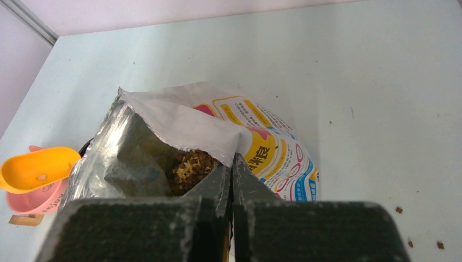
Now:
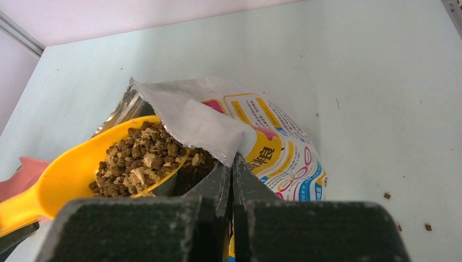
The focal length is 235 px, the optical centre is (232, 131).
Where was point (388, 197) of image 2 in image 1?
[400, 211]
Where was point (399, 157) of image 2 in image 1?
[413, 171]
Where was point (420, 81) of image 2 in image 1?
[439, 94]
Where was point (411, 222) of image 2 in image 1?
[422, 238]
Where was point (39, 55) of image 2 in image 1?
[52, 44]
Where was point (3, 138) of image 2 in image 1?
[13, 125]
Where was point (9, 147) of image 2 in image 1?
[18, 135]
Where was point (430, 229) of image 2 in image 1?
[442, 247]
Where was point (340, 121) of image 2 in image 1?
[354, 131]
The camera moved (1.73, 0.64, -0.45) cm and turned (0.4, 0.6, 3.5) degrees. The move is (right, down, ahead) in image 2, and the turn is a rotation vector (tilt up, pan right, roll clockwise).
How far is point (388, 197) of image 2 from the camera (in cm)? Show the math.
Same point in image 1: (400, 211)
Lens distortion: small
Corrected for the turn = (400, 211) rotated by (-0.4, -0.6, -3.5) degrees = (401, 202)
Parallax in x = 401 - 388 = 13 px
Pixels from centre = 401 - 232 = 169 px
Depth = (focal length × move right - pixels from centre × move ahead) / parallax = (235 × 1.73 - 169 × (-0.45)) / 13 = (406.55 - (-76.05)) / 13 = 482.6 / 13 = 37.1 cm
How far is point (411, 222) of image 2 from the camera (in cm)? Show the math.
Same point in image 1: (422, 238)
Lens distortion: small
Corrected for the turn = (422, 238) rotated by (-0.4, -0.6, -3.5) degrees = (425, 227)
Parallax in x = 425 - 411 = 14 px
Pixels from centre = 425 - 232 = 193 px
Depth = (focal length × move right - pixels from centre × move ahead) / parallax = (235 × 1.73 - 193 × (-0.45)) / 14 = (406.55 - (-86.85)) / 14 = 493.4 / 14 = 35.2 cm
